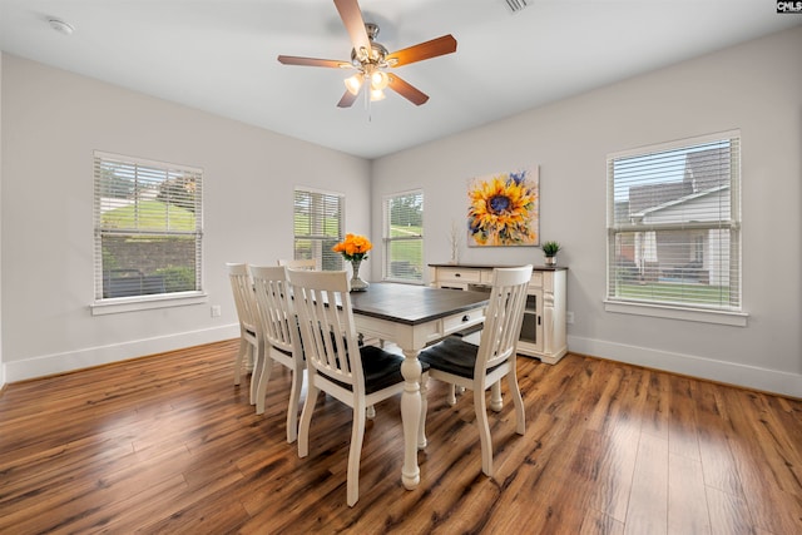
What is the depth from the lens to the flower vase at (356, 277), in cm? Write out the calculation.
Edge pixels: (358, 260), (359, 291)
Real span parallel to the image plane ≈ 24.3 cm
Span in the image = sqrt((359 - 358)^2 + (291 - 260)^2) = 31 px
Focal length ≈ 320 px
Distance = focal length * real span / span in the image = 320 * 24.3 / 31 = 250.8 cm
